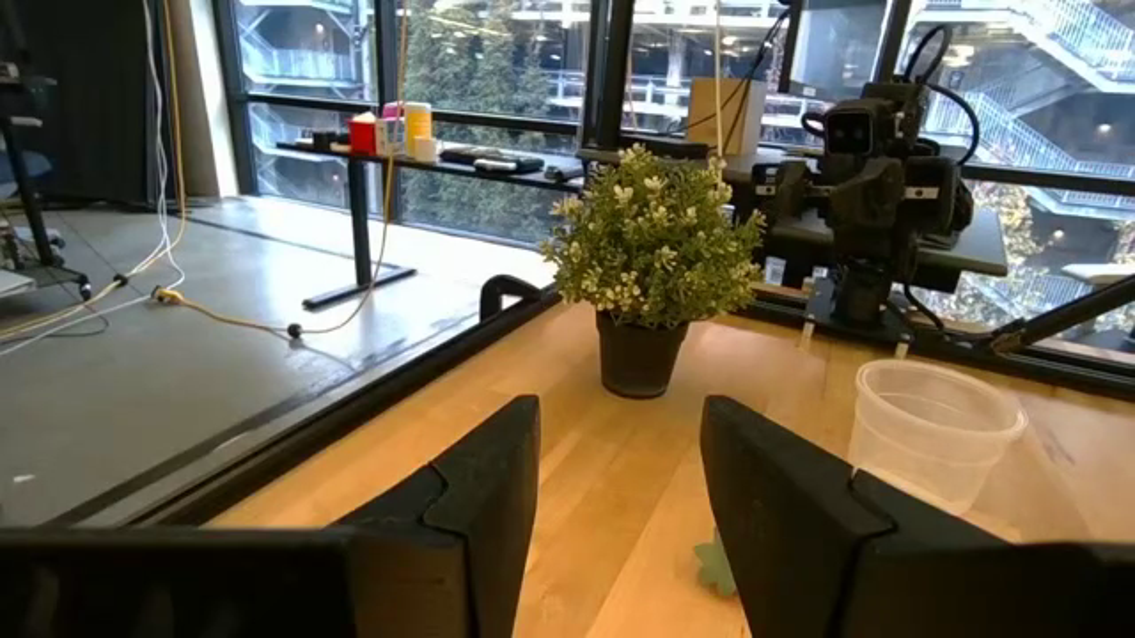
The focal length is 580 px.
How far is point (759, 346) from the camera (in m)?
0.674
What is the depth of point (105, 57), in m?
3.616
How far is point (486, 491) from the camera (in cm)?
6.9
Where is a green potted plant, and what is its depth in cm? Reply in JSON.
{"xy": [648, 248], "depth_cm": 44.6}
